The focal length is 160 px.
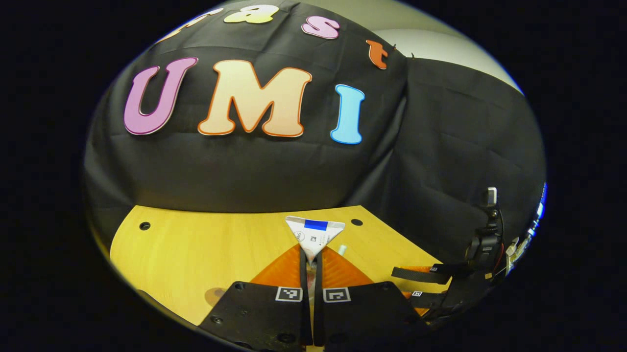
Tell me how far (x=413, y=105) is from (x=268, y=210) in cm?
101.7

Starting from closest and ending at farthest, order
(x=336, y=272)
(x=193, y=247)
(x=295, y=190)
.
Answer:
(x=336, y=272) → (x=193, y=247) → (x=295, y=190)

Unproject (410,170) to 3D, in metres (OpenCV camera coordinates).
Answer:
(0.520, -0.052, 0.729)

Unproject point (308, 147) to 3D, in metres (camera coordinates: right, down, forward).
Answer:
(-0.018, -0.136, 0.585)

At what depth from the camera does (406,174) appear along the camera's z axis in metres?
0.744

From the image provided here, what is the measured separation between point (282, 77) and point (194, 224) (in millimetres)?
644

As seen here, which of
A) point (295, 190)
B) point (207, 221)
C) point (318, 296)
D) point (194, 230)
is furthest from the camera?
point (295, 190)

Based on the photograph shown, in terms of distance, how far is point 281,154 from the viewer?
54.6cm

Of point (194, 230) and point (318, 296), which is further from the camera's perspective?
point (194, 230)

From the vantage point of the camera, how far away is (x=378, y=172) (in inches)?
31.22

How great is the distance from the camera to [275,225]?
54.4 cm

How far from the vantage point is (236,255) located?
0.350 meters

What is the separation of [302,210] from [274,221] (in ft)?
0.570

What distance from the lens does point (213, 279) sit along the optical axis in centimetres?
23.8

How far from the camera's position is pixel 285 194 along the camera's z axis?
61.8 cm

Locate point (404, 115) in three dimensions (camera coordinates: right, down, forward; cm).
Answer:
(54.4, -42.9, 74.9)

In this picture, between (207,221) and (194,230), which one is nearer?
(194,230)

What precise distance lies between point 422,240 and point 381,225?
0.355 m

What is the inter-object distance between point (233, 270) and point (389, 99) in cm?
106.4

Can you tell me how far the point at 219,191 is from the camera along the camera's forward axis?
19.00 inches

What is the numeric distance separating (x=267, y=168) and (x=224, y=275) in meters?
0.418

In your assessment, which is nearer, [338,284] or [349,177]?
[338,284]

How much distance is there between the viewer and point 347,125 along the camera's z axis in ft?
2.010
